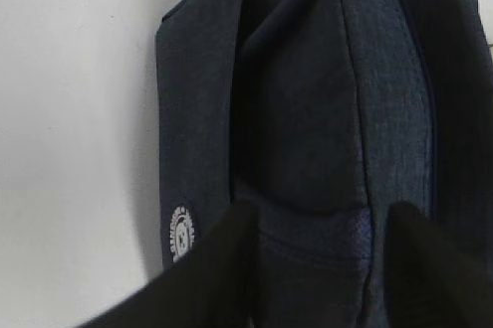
### What lateral offset do the fingertips have to make up to be aligned with the bag at (373,71), in cm?
It's 1.8 cm to the right.

### What lateral offset do the fingertips have to make up to be aligned with the small white round logo at (179,231), in cm?
It's 7.2 cm to the left.

### How far must the end effector move forward until its tips are level with the bag at (373,71), in cm?
About 6.6 cm along the axis.

### Estimate how much forward motion is left before the fingertips draw even with the small white round logo at (179,231). In cm, please.
It's 11.0 cm.

